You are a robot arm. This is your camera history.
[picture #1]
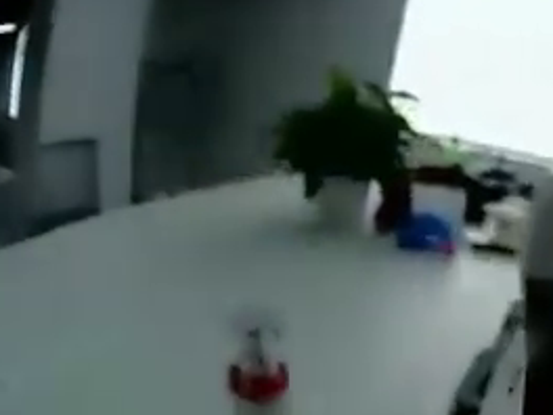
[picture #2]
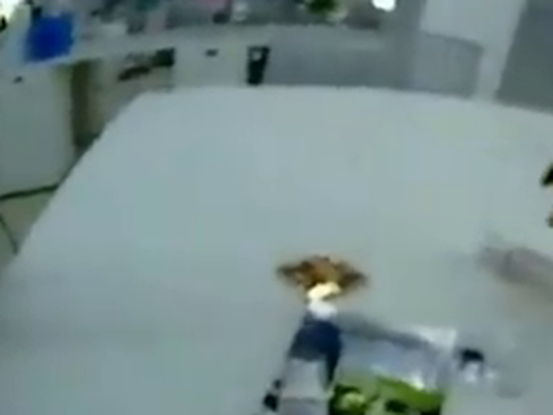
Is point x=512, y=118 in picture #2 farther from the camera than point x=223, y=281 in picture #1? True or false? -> True.
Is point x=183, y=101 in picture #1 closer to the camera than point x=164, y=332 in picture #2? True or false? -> False.
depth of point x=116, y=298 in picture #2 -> 372 millimeters.
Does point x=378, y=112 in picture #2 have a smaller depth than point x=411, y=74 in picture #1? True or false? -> True.
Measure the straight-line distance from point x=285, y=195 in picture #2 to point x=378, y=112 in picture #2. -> 481 millimeters.
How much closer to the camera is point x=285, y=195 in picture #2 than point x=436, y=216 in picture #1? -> 390 millimeters.
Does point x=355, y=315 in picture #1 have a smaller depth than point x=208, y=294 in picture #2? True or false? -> False.
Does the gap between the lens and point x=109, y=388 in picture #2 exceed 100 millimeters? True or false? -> True.
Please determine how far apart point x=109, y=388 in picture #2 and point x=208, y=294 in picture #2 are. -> 120 millimeters.
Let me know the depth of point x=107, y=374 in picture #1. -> 507 millimeters.
